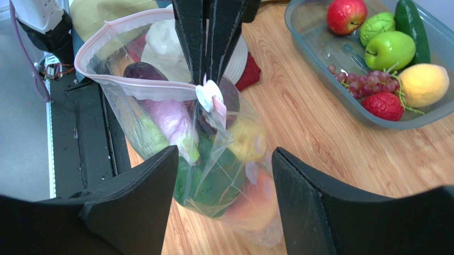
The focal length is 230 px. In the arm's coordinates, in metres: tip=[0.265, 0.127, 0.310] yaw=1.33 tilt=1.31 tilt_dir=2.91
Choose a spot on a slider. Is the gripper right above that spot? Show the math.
Slider: at (209, 95)
Where the gripper would land: (230, 203)
Gap right in the image ≈ -0.006 m
Gap up in the image ≈ 0.023 m
Image right, in the arm's axes = (cos(yaw), sin(yaw)) = (cos(1.33), sin(1.33)) = (0.238, 0.971)
Image up, in the arm's axes = (-sin(yaw), cos(yaw)) = (-0.971, 0.238)
Move = gap right × image right + gap up × image up = -0.006 × (0.238, 0.971) + 0.023 × (-0.971, 0.238) = (-0.024, 0.000) m
Target = tip + move = (0.265, 0.127) + (-0.024, 0.000) = (0.241, 0.127) m
Length of the move = √((-0.024)² + 0.000²) = 0.024 m
Lined up (within 0.02 m)? 0.024 ≥ 0.02, so no
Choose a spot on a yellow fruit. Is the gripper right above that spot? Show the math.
Yellow fruit: at (423, 85)
Where the gripper would land: (230, 203)
Gap right in the image ≈ 0.347 m
Gap up in the image ≈ 0.188 m
Image right, in the arm's axes = (cos(yaw), sin(yaw)) = (cos(1.33), sin(1.33)) = (0.238, 0.971)
Image up, in the arm's axes = (-sin(yaw), cos(yaw)) = (-0.971, 0.238)
Move = gap right × image right + gap up × image up = 0.347 × (0.238, 0.971) + 0.188 × (-0.971, 0.238) = (-0.100, 0.382) m
Target = tip + move = (0.265, 0.127) + (-0.100, 0.382) = (0.165, 0.509) m
Length of the move = √((-0.100)² + 0.382²) = 0.395 m
Lined up (within 0.02 m)? 0.395 ≥ 0.02, so no
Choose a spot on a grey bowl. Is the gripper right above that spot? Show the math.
Grey bowl: at (320, 69)
Where the gripper would land: (230, 203)
Gap right in the image ≈ 0.185 m
Gap up in the image ≈ 0.250 m
Image right, in the arm's axes = (cos(yaw), sin(yaw)) = (cos(1.33), sin(1.33)) = (0.238, 0.971)
Image up, in the arm's axes = (-sin(yaw), cos(yaw)) = (-0.971, 0.238)
Move = gap right × image right + gap up × image up = 0.185 × (0.238, 0.971) + 0.250 × (-0.971, 0.238) = (-0.199, 0.239) m
Target = tip + move = (0.265, 0.127) + (-0.199, 0.239) = (0.066, 0.366) m
Length of the move = √((-0.199)² + 0.239²) = 0.311 m
Lined up (within 0.02 m)? 0.311 ≥ 0.02, so no
